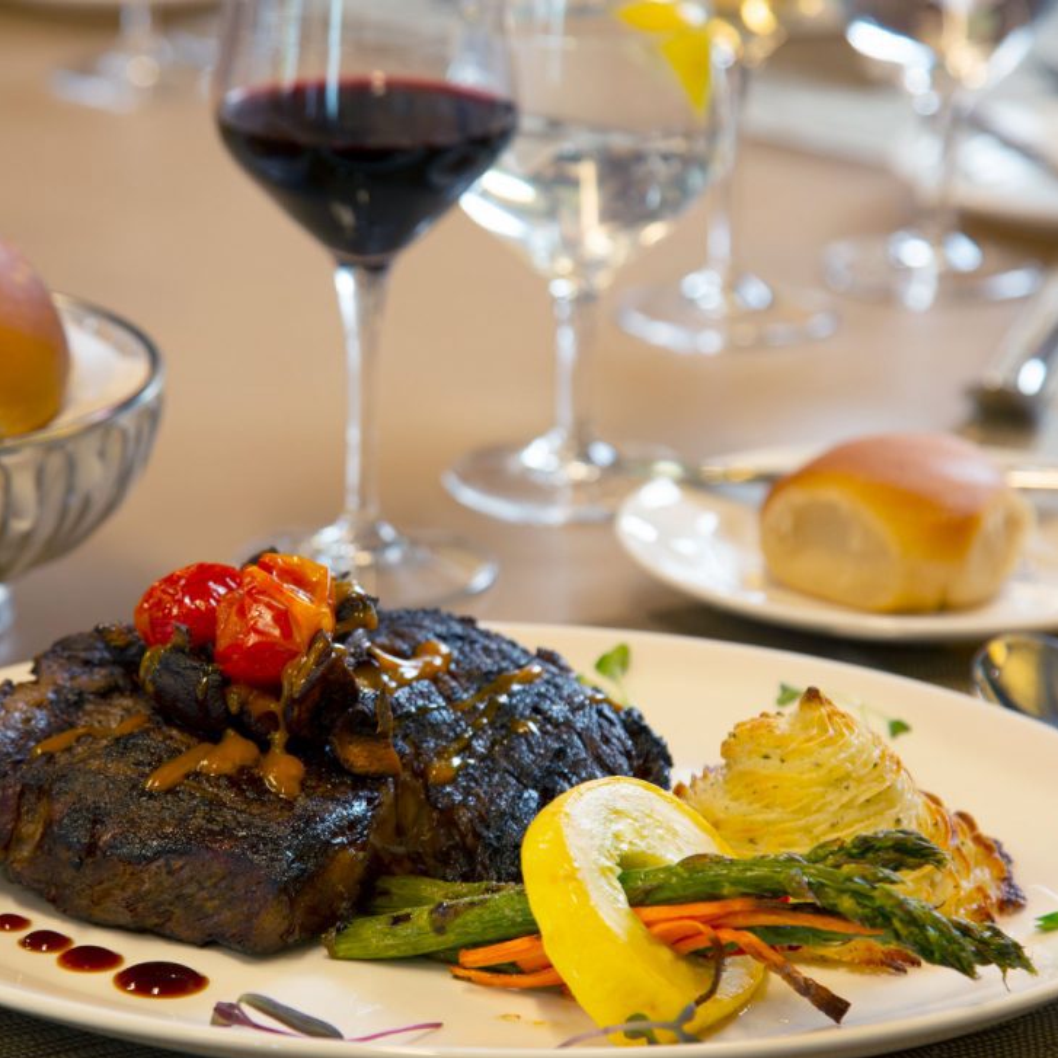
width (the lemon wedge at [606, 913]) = 57 millimetres.
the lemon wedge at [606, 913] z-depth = 644 millimetres.
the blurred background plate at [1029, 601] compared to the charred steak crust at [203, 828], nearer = The charred steak crust.
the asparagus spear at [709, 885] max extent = 141 millimetres.
